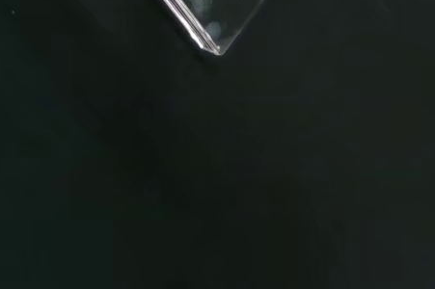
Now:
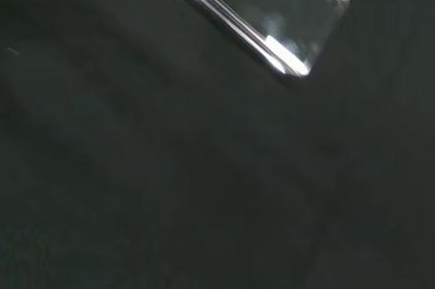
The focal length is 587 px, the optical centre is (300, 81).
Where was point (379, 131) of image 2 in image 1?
[279, 118]
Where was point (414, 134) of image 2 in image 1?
[309, 125]
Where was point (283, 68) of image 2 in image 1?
[201, 43]
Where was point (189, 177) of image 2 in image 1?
[96, 136]
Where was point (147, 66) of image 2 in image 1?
[69, 18]
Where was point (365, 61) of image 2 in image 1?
[277, 49]
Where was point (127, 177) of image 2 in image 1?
[33, 127]
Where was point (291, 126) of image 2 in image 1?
[201, 101]
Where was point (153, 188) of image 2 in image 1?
[58, 142]
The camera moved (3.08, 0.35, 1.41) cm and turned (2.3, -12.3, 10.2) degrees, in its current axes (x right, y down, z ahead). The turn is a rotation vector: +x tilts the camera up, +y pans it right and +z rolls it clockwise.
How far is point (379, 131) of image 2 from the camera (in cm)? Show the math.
Same point in image 1: (279, 118)
Lens distortion: small
Without the rotation = (279, 118) rotated by (-2.3, 12.3, -10.2) degrees = (415, 134)
Shift in x = 415 - 379 = 36 px
Pixels from centre = 415 - 300 = 115 px
Depth = (focal length * move right - pixels from centre * move ahead) / shift = (587 * 3.08 - 115 * 1.41) / 36 = (1807.96 - 162.15) / 36 = 1645.81 / 36 = 45.7 cm
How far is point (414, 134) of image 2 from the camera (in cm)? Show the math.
Same point in image 1: (309, 125)
Lens distortion: small
Without the rotation = (309, 125) rotated by (-2.3, 12.3, -10.2) degrees = (447, 136)
Shift in x = 447 - 414 = 33 px
Pixels from centre = 447 - 300 = 147 px
Depth = (focal length * move right - pixels from centre * move ahead) / shift = (587 * 3.08 - 147 * 1.41) / 33 = (1807.96 - 207.27) / 33 = 1600.69 / 33 = 48.5 cm
